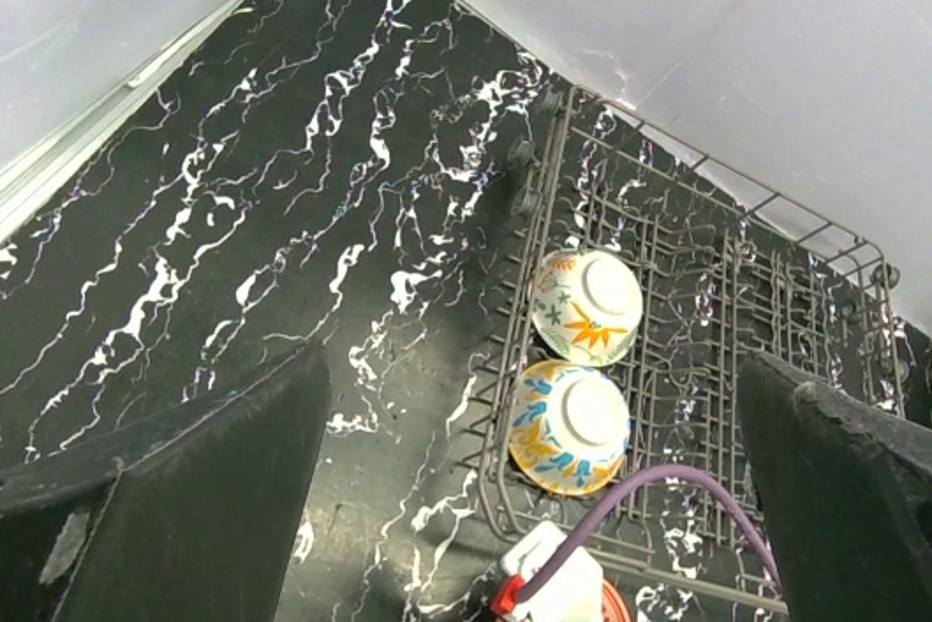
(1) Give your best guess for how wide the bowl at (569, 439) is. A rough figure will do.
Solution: 10 centimeters.
